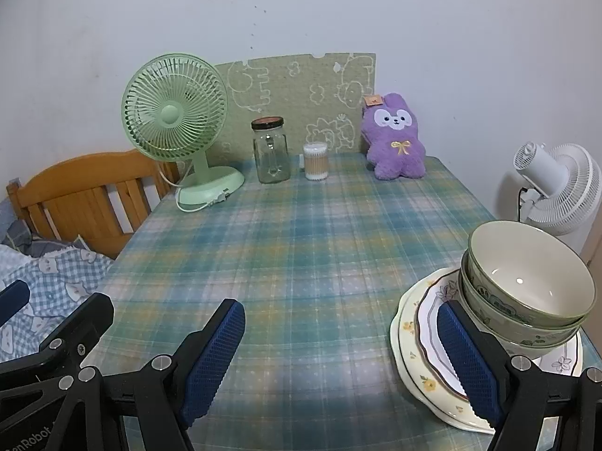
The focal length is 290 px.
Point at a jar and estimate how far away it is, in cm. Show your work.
Pixel: (271, 152)
Endpoints: (253, 152), (287, 147)
Apparent size = sqrt((287 - 253)^2 + (152 - 147)^2) = 34 px
Actual size ≈ 7.4 cm
Depth = focal length * actual size / apparent size = 290 * 7.4 / 34 = 63.1 cm
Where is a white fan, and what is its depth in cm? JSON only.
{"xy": [560, 187], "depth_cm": 61.3}
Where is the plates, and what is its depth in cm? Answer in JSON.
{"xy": [417, 355], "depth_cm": 22.7}
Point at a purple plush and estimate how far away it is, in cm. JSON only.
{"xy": [395, 140], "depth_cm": 60.8}
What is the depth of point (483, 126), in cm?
73.1
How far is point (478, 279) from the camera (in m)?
0.189
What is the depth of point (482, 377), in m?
0.071
